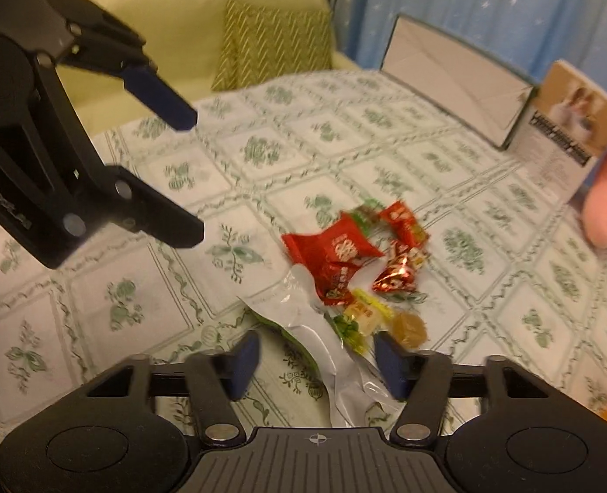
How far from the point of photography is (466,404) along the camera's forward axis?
17.2cm

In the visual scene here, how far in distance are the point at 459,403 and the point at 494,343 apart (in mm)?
69

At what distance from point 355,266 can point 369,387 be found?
0.260ft

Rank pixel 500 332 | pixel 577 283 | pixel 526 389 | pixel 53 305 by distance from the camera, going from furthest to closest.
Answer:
pixel 577 283 → pixel 500 332 → pixel 53 305 → pixel 526 389

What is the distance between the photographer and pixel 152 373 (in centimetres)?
7.9

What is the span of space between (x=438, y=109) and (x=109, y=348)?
1.818 feet

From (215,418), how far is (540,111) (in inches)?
21.34

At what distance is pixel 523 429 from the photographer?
4.8 centimetres

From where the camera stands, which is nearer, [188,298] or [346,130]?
[188,298]

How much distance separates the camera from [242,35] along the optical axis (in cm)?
98.0

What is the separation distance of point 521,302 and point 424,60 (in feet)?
1.42

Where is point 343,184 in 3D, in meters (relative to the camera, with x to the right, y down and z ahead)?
(0.038, -0.059, 0.306)

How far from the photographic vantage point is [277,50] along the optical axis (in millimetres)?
1025

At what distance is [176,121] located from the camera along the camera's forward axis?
18.6cm

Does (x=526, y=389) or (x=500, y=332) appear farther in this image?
(x=500, y=332)

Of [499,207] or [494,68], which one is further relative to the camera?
[494,68]

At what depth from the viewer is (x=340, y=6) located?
1129 mm

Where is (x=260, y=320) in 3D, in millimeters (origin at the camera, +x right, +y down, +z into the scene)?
(-27, 46, 202)

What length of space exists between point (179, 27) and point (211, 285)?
3.737ft

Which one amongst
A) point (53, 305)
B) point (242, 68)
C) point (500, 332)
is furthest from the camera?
point (242, 68)

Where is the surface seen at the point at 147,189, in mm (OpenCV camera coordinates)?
(-57, -21, 109)

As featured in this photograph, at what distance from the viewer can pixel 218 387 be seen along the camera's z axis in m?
0.07

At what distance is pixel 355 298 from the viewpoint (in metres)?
0.21
